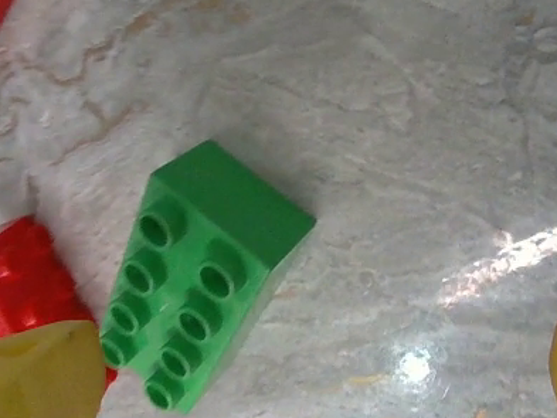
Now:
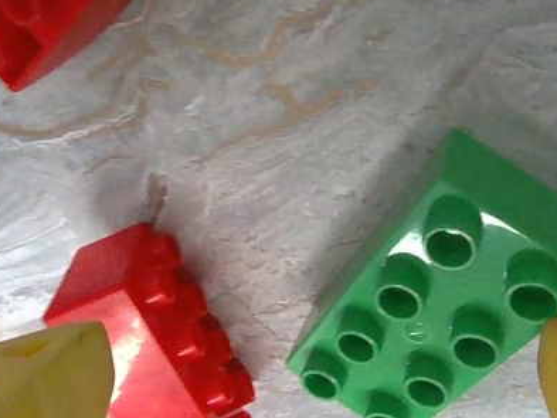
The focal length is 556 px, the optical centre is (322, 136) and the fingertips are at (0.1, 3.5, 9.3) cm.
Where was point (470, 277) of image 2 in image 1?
[184, 260]
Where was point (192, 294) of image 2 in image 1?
[56, 278]
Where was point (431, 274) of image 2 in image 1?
[163, 257]
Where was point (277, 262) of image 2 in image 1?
[116, 255]
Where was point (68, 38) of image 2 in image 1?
out of view
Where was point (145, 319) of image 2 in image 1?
out of view
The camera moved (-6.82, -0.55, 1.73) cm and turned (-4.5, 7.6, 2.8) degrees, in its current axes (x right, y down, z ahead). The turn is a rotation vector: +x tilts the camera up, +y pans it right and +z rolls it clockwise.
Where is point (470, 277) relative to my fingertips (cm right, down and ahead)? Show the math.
In image 1: (184, 260)
Lens distortion: small
With the camera's turn undone = (184, 260) rotated by (4.5, -7.6, -2.8) degrees = (111, 228)
Shift in x = 111 - 470 = -359 px
Pixels from centre = 111 - 322 = -211 px
Depth = (focal length × move right - pixels from centre × move ahead) / shift = (556 × (-6.82) - (-211) × 1.73) / (-359) = (-3791.92 - (-365.03)) / (-359) = -3426.89 / (-359) = 9.5 cm
Right of the camera = (x - centre x) × depth / focal length = (470 - 322) × 9.5 / 556 = 2.5 cm
Down from the camera = (y - centre y) × depth / focal length = (277 - 136) × 9.5 / 556 = 2.4 cm
From the fingertips = (right, down, depth) - fingertips = (2.5, 2.4, 9.5) - (0.1, 3.5, 9.3) = (2.4, -1.1, 0.2) cm
Between the fingers? maybe
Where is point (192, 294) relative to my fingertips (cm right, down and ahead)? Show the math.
In image 1: (56, 278)
Lens distortion: small
With the camera's turn undone = (56, 278) rotated by (4.5, -7.6, -2.8) degrees = (-28, 256)
Shift in x = -28 - 192 = -220 px
Pixels from centre = -28 - 322 = -350 px
Depth = (focal length × move right - pixels from centre × move ahead) / shift = (556 × (-6.82) - (-350) × 1.73) / (-220) = (-3791.92 - (-605.5)) / (-220) = -3186.42 / (-220) = 14.5 cm
Right of the camera = (x - centre x) × depth / focal length = (192 - 322) × 14.5 / 556 = -3.4 cm
Down from the camera = (y - centre y) × depth / focal length = (294 - 136) × 14.5 / 556 = 4.1 cm
From the fingertips = (right, down, depth) - fingertips = (-3.4, 4.1, 14.5) - (0.1, 3.5, 9.3) = (-3.5, 0.6, 5.2) cm
Between the fingers? no
